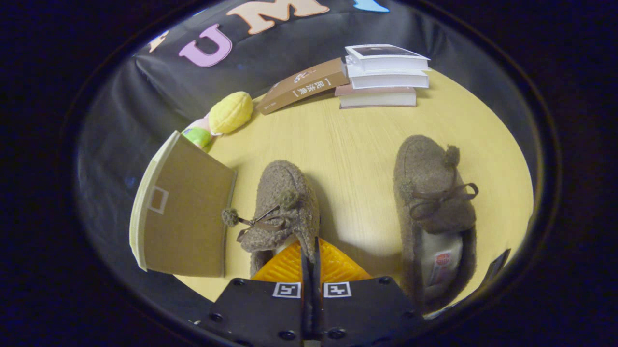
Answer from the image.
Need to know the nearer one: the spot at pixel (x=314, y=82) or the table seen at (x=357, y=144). Comparing the spot at pixel (x=314, y=82) with the table seen at (x=357, y=144), the nearer to the camera is the table seen at (x=357, y=144).
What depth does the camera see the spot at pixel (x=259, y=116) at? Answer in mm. From where the picture was taken, the spot at pixel (x=259, y=116) is about 428mm away.
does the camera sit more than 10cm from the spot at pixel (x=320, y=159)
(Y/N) Y
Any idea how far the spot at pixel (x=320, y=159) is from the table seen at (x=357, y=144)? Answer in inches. The distance separating the spot at pixel (x=320, y=159) and the table seen at (x=357, y=144) is roughly 2.8in.
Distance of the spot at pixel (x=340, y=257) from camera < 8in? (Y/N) Y
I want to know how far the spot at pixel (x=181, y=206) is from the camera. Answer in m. In camera coordinates, the spot at pixel (x=181, y=206) has a depth of 0.186m.
